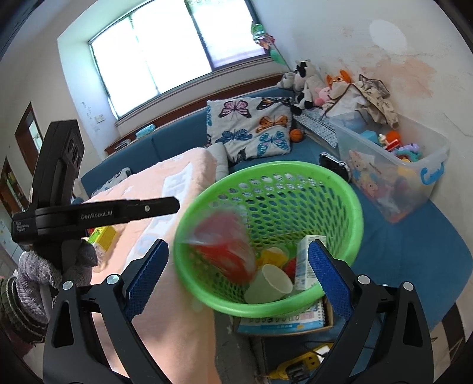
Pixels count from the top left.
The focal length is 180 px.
**Question:** For this photo, is the basket or the butterfly pillow closer to the camera?
**Answer:** the basket

**Question:** Edge to edge, how wide is the butterfly pillow? A rough figure will do.
**Answer:** around 58 centimeters

